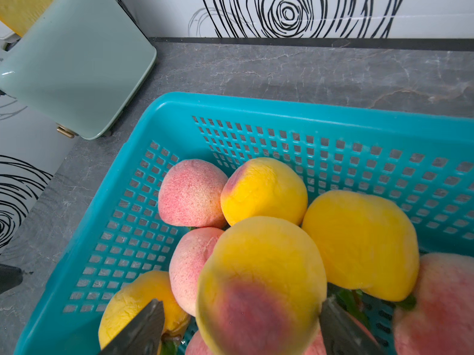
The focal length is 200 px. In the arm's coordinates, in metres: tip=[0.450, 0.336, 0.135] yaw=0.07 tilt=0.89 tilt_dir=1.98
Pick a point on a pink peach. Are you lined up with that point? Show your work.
Pink peach: pixel (194, 182)
Spot straight below the gripper: (243, 289)
Gap right in the picture ~ -0.072 m
Gap up in the picture ~ 0.075 m
Picture right, in the arm's axes = (cos(yaw), sin(yaw)) = (cos(0.07), sin(0.07)) = (0.998, 0.070)
Picture up, in the arm's axes = (-sin(yaw), cos(yaw)) = (-0.070, 0.998)
Move = gap right * picture right + gap up * picture up = -0.072 * (0.998, 0.070) + 0.075 * (-0.070, 0.998) = (-0.077, 0.070) m
Goal = tip + move = (0.450, 0.336) + (-0.077, 0.070) = (0.373, 0.406) m
Distance to move = sqrt((-0.077)**2 + 0.070**2) = 0.104 m
Lined up (within 0.02 m)? 0.104 >= 0.02, so no
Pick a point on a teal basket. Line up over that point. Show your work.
Teal basket: pixel (456, 169)
Spot straight below the gripper: (243, 289)
Gap right in the picture ~ 0.112 m
Gap up in the picture ~ 0.057 m
Picture right, in the arm's axes = (cos(yaw), sin(yaw)) = (cos(0.07), sin(0.07)) = (0.998, 0.070)
Picture up, in the arm's axes = (-sin(yaw), cos(yaw)) = (-0.070, 0.998)
Move = gap right * picture right + gap up * picture up = 0.112 * (0.998, 0.070) + 0.057 * (-0.070, 0.998) = (0.108, 0.065) m
Goal = tip + move = (0.450, 0.336) + (0.108, 0.065) = (0.558, 0.401) m
Distance to move = sqrt(0.108**2 + 0.065**2) = 0.126 m
Already lined up (within 0.02 m)? 0.126 >= 0.02, so no
